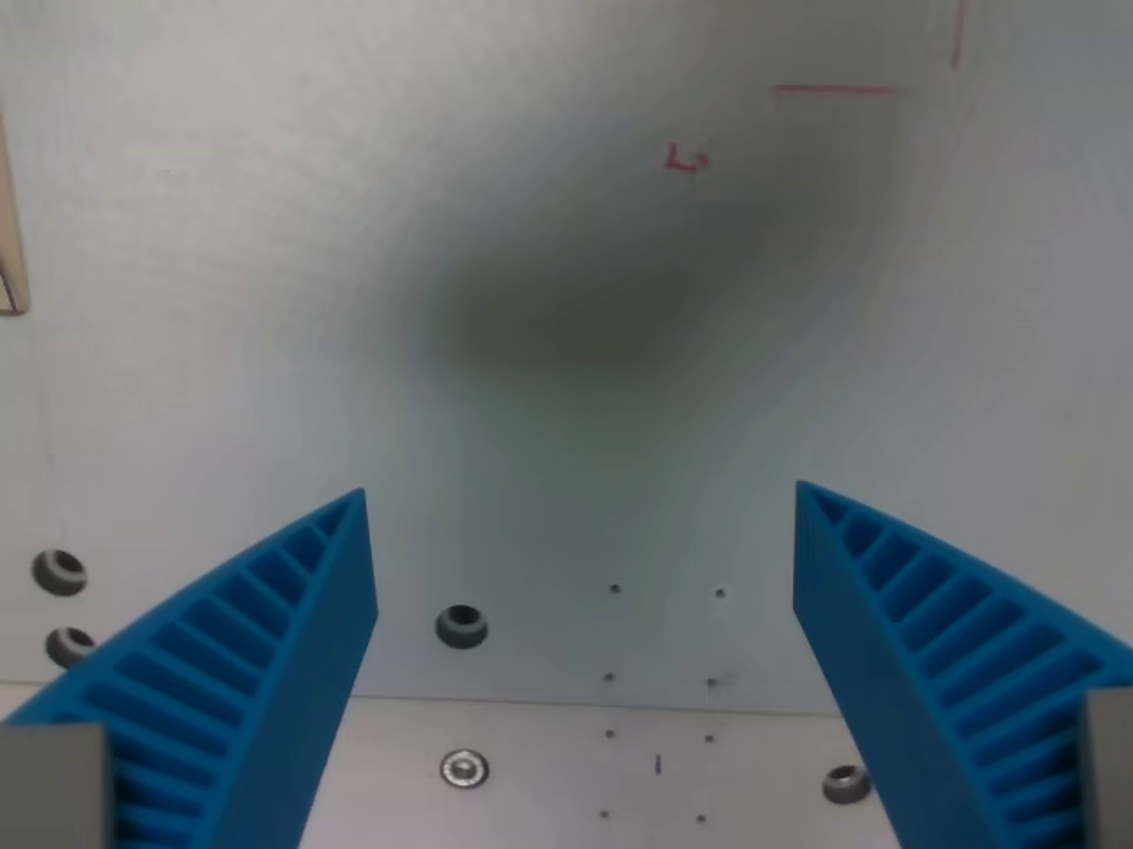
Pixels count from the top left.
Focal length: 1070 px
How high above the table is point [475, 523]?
0.0 inches
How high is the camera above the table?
12.2 inches
